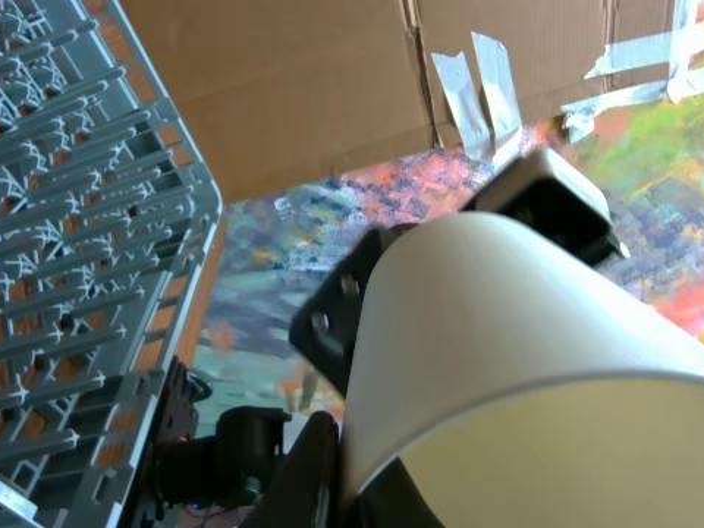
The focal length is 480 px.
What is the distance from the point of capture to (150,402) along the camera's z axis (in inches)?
16.23

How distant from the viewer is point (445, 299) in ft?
0.30

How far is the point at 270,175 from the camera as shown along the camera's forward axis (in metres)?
0.91

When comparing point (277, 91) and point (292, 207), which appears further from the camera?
point (292, 207)

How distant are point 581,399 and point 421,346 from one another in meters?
0.06

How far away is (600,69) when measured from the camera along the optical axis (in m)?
0.82

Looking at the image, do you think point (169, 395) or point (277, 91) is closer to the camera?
point (169, 395)

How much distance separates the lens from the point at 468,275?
0.318ft

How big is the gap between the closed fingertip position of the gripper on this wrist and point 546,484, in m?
0.05

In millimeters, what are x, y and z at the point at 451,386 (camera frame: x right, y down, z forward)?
(14, 17, 67)

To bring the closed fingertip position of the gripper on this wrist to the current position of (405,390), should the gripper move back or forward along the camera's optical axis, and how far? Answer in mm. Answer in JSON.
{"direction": "back", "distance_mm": 23}

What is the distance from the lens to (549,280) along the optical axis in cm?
8.9

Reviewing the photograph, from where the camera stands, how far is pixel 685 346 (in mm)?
70

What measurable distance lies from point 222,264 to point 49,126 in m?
0.65

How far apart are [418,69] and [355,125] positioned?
0.469 ft

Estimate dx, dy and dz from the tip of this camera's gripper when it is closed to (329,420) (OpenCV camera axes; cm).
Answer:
(-0.1, -0.5, -0.8)

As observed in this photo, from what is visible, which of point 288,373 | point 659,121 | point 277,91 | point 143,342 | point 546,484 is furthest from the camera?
point 288,373

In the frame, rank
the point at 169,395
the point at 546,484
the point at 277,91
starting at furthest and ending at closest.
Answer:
the point at 277,91 → the point at 169,395 → the point at 546,484

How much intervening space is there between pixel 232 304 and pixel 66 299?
29.21 inches

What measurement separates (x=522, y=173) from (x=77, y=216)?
48.2 cm

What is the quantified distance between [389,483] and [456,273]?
0.05 metres

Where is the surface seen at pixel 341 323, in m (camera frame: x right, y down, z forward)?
(-0.005, 0.025, 0.199)

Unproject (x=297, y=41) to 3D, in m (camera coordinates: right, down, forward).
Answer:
(-0.090, -0.362, 0.774)

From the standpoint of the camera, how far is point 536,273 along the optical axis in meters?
0.09

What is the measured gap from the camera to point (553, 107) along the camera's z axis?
2.810 feet

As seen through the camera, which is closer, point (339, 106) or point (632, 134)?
point (339, 106)

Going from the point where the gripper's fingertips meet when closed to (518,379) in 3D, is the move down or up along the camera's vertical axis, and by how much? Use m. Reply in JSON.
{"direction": "up", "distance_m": 0.019}
